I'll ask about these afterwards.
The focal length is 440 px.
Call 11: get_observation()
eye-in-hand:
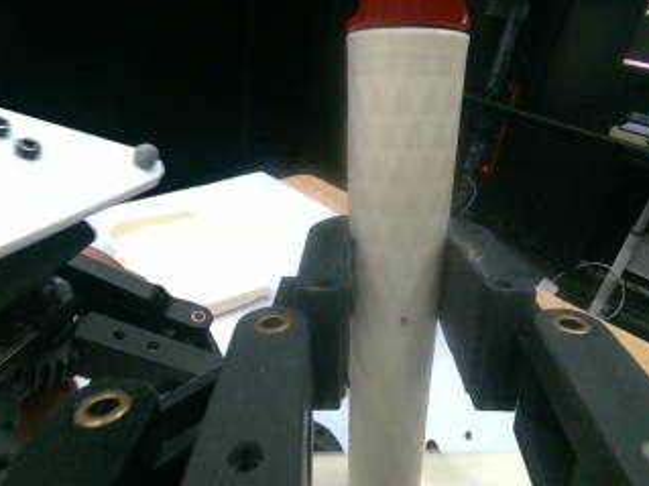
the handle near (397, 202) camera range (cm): 8.7
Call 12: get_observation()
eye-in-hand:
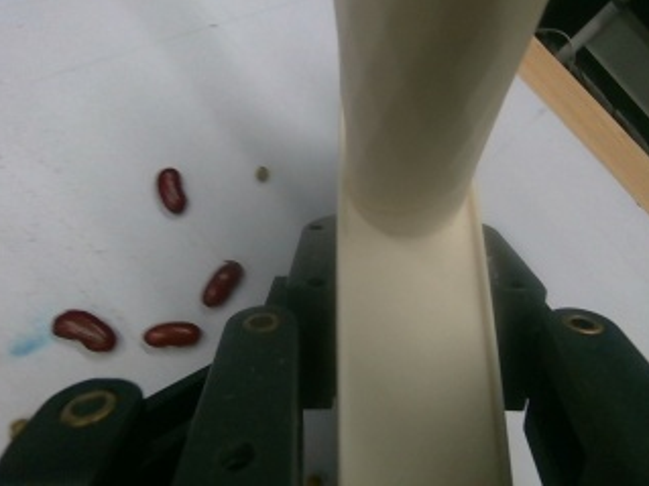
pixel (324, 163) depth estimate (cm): 17.8
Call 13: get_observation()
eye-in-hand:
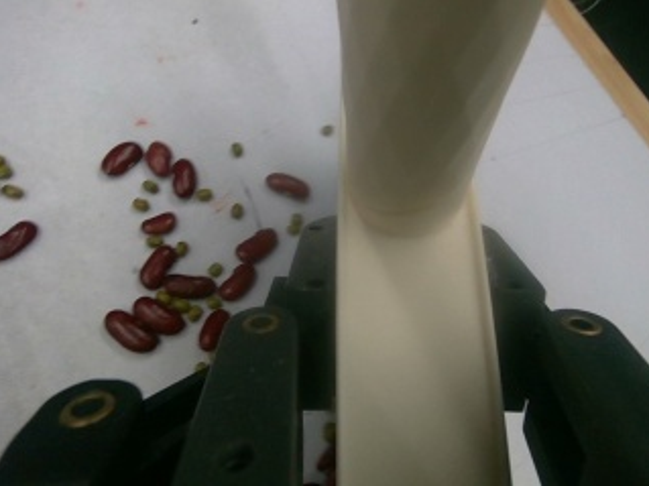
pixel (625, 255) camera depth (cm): 23.6
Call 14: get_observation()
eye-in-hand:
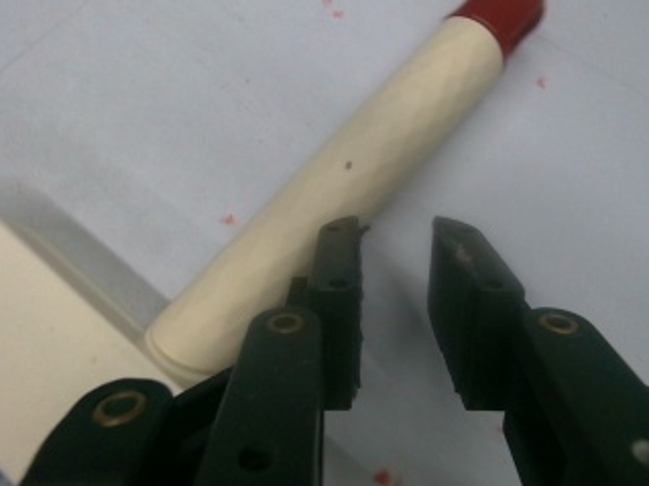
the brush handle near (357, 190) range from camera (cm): 11.3
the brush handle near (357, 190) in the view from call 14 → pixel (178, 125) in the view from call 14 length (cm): 6.0
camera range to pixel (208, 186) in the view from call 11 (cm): 61.3
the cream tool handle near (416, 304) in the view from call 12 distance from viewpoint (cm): 7.8
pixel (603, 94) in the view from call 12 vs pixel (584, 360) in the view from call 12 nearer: pixel (584, 360) in the view from call 12
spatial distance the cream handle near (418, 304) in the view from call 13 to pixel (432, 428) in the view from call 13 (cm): 2.1
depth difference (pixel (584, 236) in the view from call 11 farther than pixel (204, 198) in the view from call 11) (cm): 101.0
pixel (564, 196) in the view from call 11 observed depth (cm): 163.9
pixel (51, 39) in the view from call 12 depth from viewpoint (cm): 15.9
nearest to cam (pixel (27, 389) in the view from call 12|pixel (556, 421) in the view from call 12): pixel (556, 421) in the view from call 12
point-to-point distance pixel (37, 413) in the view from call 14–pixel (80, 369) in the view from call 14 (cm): 1.0
